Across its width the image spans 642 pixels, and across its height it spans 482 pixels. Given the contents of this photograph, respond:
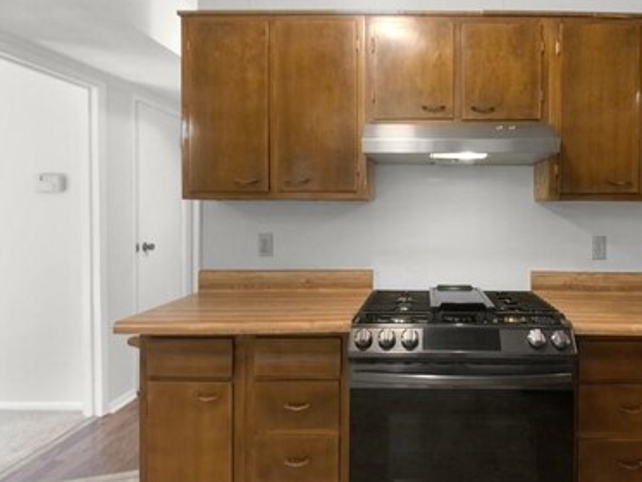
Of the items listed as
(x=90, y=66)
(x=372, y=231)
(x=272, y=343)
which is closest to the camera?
(x=272, y=343)

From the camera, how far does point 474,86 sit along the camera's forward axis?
2.49 metres

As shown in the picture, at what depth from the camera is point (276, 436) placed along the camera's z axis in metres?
2.24

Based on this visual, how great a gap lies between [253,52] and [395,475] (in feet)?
6.17

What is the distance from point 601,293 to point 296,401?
159cm

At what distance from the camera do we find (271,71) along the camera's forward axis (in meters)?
2.64

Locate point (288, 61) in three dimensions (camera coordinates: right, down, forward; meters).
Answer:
(-0.13, -0.80, 2.63)

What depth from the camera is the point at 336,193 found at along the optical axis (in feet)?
8.58

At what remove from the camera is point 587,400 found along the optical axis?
81.8 inches

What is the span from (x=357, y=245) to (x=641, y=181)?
137 centimetres

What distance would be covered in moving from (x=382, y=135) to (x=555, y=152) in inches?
27.9

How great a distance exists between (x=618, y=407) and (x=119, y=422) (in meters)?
3.07

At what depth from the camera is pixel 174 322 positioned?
7.34 ft

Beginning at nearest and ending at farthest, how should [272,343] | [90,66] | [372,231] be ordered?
[272,343] < [372,231] < [90,66]

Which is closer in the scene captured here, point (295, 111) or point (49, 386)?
point (295, 111)

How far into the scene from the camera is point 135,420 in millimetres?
3943

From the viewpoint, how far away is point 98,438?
3.65 metres

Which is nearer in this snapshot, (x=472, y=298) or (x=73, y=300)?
(x=472, y=298)

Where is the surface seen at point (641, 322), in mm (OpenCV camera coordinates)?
(1220, 312, 2032)

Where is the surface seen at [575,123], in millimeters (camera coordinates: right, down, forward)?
(1134, -527, 2425)

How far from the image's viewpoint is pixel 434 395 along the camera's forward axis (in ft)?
6.60

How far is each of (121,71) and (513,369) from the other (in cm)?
314

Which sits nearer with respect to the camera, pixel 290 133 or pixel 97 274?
pixel 290 133
